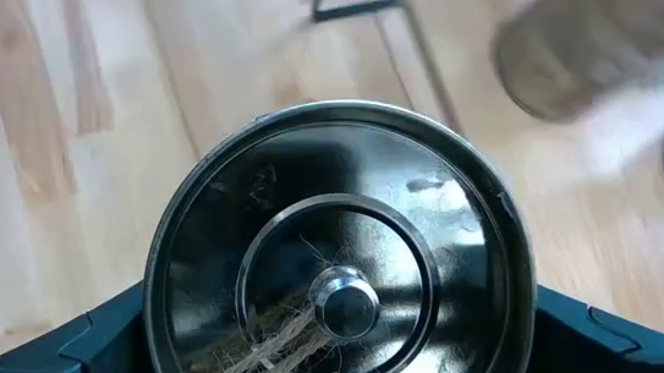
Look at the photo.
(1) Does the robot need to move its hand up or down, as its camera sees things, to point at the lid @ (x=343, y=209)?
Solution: up
